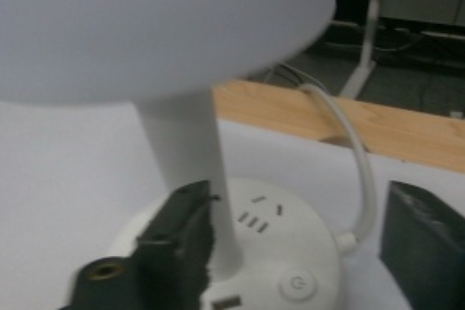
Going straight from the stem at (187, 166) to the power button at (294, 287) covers 7.6 cm.
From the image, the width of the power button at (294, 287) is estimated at 1.6 cm.
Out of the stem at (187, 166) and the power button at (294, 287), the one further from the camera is the power button.
